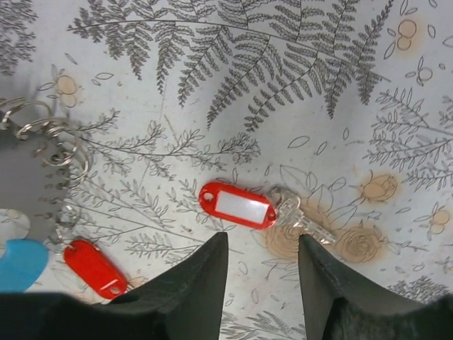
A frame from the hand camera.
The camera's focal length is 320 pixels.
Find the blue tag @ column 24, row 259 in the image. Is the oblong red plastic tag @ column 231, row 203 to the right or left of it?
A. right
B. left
A.
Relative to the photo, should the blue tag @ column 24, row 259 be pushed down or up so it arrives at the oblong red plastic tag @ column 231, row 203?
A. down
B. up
B.
